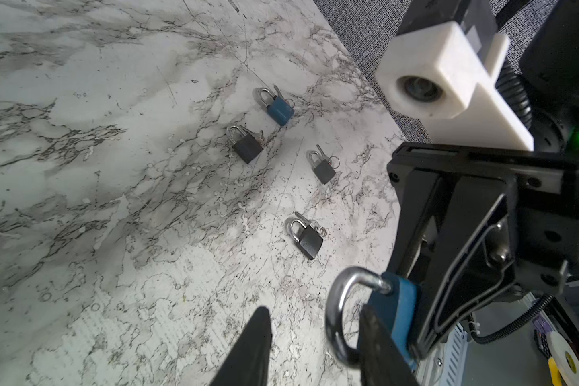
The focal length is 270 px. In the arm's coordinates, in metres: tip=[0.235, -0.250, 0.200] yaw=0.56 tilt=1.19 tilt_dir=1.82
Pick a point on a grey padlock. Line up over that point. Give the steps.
Grey padlock: pixel (308, 239)
Spot straight below the gripper: (310, 322)
Gap right in the picture ≈ 0.132 m
Gap up in the picture ≈ 0.115 m
Picture right, in the arm's axes = (cos(yaw), sin(yaw)) = (cos(0.56), sin(0.56)) = (0.847, 0.531)
Picture up, in the arm's axes = (-sin(yaw), cos(yaw)) = (-0.531, 0.847)
Move = gap right × picture right + gap up × picture up = 0.132 × (0.847, 0.531) + 0.115 × (-0.531, 0.847) = (0.051, 0.167) m
New position = tip + move = (0.235, -0.250) + (0.051, 0.167) = (0.286, -0.083) m
Length of the move = √(0.051² + 0.167²) = 0.175 m
Lined up already (within 0.02 m)? 0.175 ≥ 0.02, so no
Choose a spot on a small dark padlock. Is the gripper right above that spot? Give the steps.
Small dark padlock: pixel (246, 145)
Spot straight below the gripper: (310, 322)
Gap right in the picture ≈ 0.032 m, after correcting for the viewing angle (in raw pixels, the point is left of the landing spot)
Gap up in the picture ≈ 0.210 m
Picture right, in the arm's axes = (cos(yaw), sin(yaw)) = (cos(0.56), sin(0.56)) = (0.847, 0.531)
Picture up, in the arm's axes = (-sin(yaw), cos(yaw)) = (-0.531, 0.847)
Move = gap right × picture right + gap up × picture up = 0.032 × (0.847, 0.531) + 0.210 × (-0.531, 0.847) = (-0.084, 0.195) m
New position = tip + move = (0.235, -0.250) + (-0.084, 0.195) = (0.151, -0.055) m
Length of the move = √((-0.084)² + 0.195²) = 0.212 m
Lined up (within 0.02 m)? 0.212 ≥ 0.02, so no
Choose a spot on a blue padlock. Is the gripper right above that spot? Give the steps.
Blue padlock: pixel (278, 108)
Spot straight below the gripper: (310, 322)
Gap right in the picture ≈ 0.071 m, after correcting for the viewing angle (in raw pixels, the point is left of the landing spot)
Gap up in the picture ≈ 0.293 m
Picture right, in the arm's axes = (cos(yaw), sin(yaw)) = (cos(0.56), sin(0.56)) = (0.847, 0.531)
Picture up, in the arm's axes = (-sin(yaw), cos(yaw)) = (-0.531, 0.847)
Move = gap right × picture right + gap up × picture up = 0.071 × (0.847, 0.531) + 0.293 × (-0.531, 0.847) = (-0.095, 0.286) m
New position = tip + move = (0.235, -0.250) + (-0.095, 0.286) = (0.140, 0.036) m
Length of the move = √((-0.095)² + 0.286²) = 0.301 m
Lined up (within 0.02 m)? 0.301 ≥ 0.02, so no
